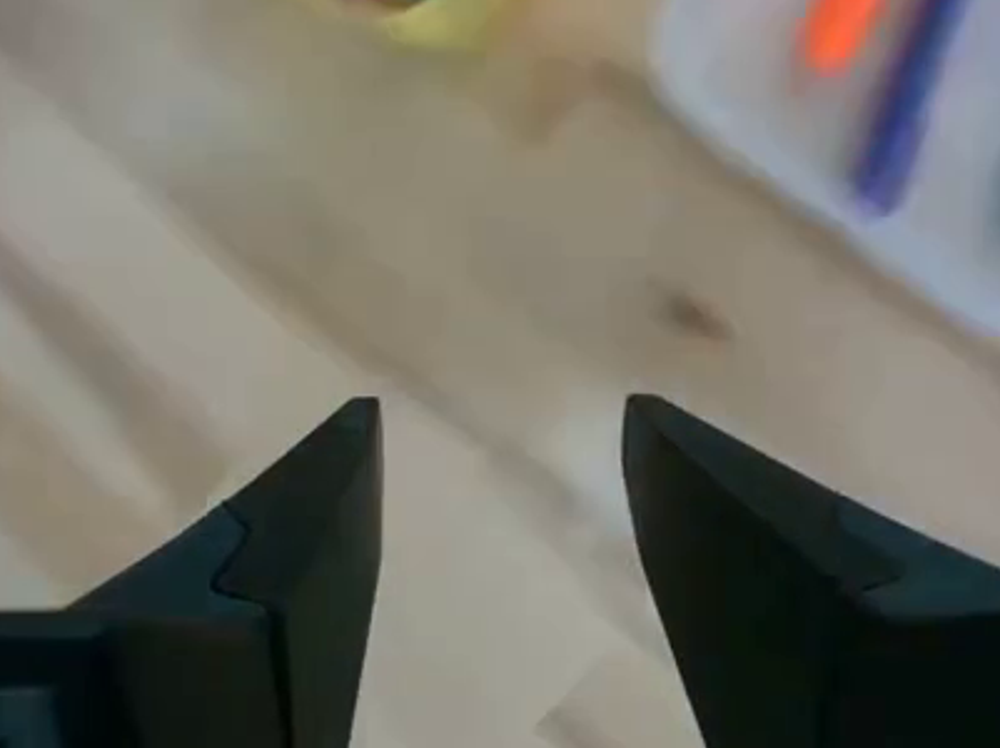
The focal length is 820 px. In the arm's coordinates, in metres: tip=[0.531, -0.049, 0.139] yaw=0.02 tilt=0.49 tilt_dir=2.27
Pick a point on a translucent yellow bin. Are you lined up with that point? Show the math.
Translucent yellow bin: pixel (415, 23)
Going straight down, the gripper lands at: (629, 370)
Offset right in the image ≈ -0.049 m
Offset up in the image ≈ 0.093 m
Image right, in the arm's axes = (cos(yaw), sin(yaw)) = (cos(0.02), sin(0.02)) = (1.000, 0.020)
Image up, in the arm's axes = (-sin(yaw), cos(yaw)) = (-0.020, 1.000)
Move = offset right × image right + offset up × image up = -0.049 × (1.000, 0.020) + 0.093 × (-0.020, 1.000) = (-0.051, 0.092) m
Goal = tip + move = (0.531, -0.049) + (-0.051, 0.092) = (0.480, 0.043) m
Length of the move = √((-0.051)² + 0.092²) = 0.105 m
Lined up (within 0.02 m)? 0.105 ≥ 0.02, so no
